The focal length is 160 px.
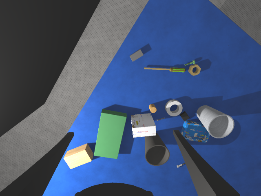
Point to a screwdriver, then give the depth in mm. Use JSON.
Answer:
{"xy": [170, 69], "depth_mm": 530}

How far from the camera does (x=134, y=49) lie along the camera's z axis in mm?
516

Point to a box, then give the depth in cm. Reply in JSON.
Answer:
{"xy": [143, 125], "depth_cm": 50.2}

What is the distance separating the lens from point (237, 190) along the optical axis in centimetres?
72.2

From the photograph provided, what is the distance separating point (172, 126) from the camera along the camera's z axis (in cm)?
60.7

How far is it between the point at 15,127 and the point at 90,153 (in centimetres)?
133.9

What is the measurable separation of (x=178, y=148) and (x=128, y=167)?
212mm

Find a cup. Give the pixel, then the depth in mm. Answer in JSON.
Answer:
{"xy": [156, 152], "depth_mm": 583}

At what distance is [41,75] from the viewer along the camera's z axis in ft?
3.30

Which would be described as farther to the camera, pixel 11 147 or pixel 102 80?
pixel 11 147

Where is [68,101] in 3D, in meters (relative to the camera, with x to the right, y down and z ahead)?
(-0.563, 0.032, 1.492)

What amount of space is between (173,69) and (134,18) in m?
0.95

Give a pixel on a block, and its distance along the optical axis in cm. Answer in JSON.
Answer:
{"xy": [136, 55], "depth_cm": 50.7}

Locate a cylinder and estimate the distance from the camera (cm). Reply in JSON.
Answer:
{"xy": [152, 108], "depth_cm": 54.6}

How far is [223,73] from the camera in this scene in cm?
55.4

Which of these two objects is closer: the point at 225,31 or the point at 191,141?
the point at 225,31

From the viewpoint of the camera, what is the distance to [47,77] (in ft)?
3.70

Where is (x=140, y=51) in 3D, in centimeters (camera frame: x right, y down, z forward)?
(3.0, -14.3, 50.4)

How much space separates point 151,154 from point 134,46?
14.62 inches

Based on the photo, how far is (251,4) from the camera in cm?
131.3

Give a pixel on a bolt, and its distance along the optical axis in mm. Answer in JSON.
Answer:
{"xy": [192, 62], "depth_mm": 529}

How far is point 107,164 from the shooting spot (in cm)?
64.7
